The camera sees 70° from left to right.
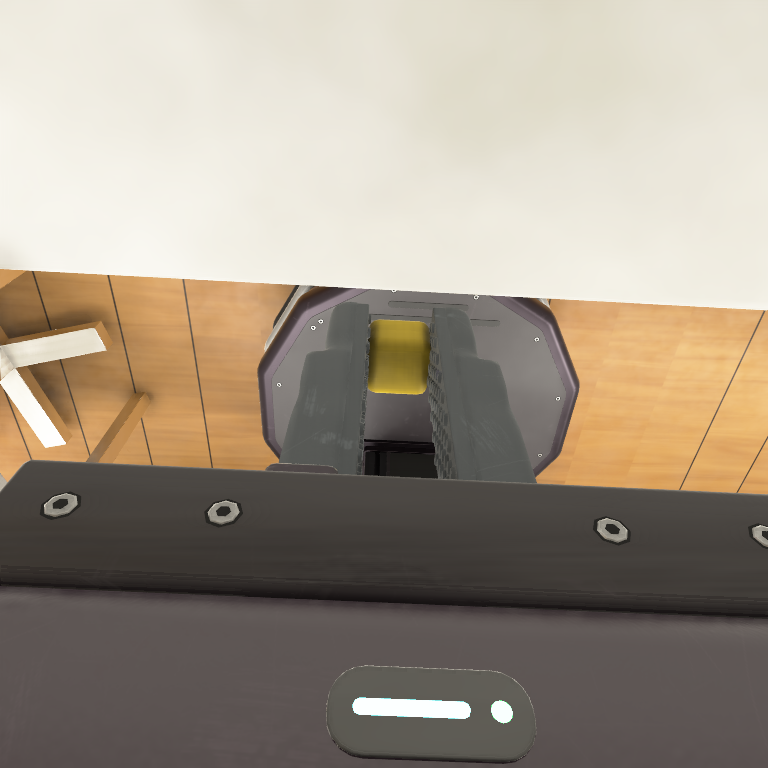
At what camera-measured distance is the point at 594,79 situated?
0.597ft

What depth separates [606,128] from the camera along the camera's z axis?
190 millimetres

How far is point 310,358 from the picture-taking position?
12.9 cm

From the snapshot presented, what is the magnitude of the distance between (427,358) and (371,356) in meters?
0.02

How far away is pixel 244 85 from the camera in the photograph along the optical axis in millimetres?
184

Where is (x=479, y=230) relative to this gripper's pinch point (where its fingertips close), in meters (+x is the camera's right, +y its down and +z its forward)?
(0.032, -0.044, 0.047)

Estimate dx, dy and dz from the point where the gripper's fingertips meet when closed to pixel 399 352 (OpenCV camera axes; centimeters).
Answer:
(0.0, 0.6, -1.2)

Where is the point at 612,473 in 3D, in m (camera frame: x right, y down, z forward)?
(0.539, 0.211, 1.300)

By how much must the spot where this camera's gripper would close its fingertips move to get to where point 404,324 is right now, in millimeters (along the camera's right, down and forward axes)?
(2, -3, -4)

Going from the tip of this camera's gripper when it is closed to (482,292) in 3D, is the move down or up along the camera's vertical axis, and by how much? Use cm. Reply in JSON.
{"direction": "up", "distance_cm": 2.3}

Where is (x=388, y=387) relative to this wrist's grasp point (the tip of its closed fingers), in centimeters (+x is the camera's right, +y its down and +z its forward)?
(-0.3, 1.5, -0.5)

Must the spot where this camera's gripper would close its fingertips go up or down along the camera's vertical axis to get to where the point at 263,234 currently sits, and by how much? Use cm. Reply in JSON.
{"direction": "up", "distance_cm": 4.3}

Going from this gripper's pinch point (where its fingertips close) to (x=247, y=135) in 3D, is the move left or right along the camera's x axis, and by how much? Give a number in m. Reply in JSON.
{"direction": "left", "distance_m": 0.052}

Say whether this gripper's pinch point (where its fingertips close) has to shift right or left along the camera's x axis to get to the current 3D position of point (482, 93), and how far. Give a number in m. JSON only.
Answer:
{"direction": "right", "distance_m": 0.029}

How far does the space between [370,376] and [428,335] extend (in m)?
0.02

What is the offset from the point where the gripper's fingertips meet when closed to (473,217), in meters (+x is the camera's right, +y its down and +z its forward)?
(0.029, -0.048, 0.044)

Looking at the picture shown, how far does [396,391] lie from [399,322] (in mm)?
20

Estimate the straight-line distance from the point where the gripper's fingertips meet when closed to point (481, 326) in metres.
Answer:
0.66

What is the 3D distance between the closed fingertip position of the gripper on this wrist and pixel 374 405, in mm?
718

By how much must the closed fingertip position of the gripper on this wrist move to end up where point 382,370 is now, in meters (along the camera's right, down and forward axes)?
(-0.005, 0.011, -0.008)
